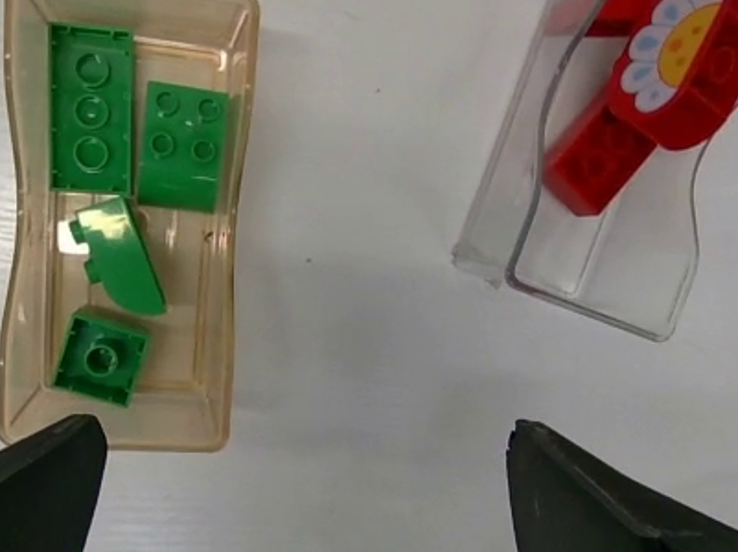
Question: The green lego @ 184,129 should sit in the middle of the final image. Adding canvas is not allowed, only trimming: which side, left or right?
Answer: Right.

Question: Which side of the green lego @ 184,129 would you tap to send it away from the middle of the picture, right or left?
Answer: Right.

Question: With a dark bar growing down from the image's top, would the small green brick @ 103,357 stay uncovered longer than the green lego @ 184,129?
Answer: Yes.

